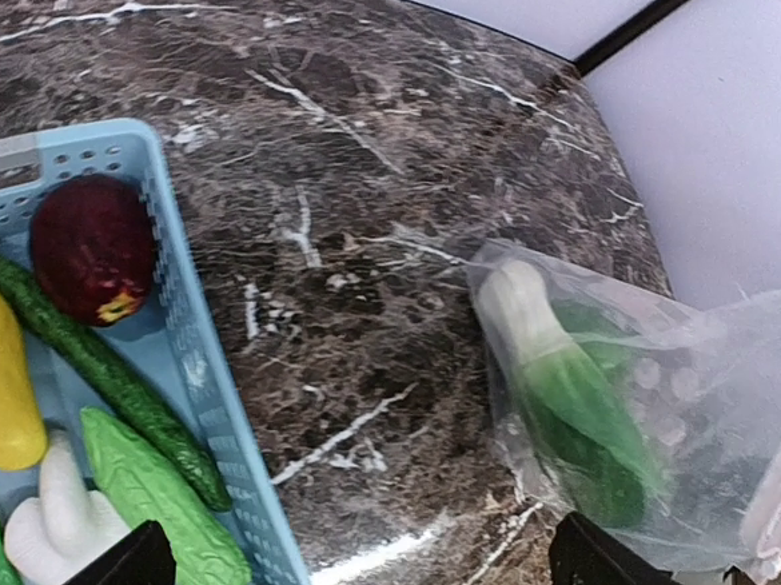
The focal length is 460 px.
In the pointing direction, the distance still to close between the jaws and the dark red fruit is 129 millimetres.
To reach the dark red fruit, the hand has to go left.
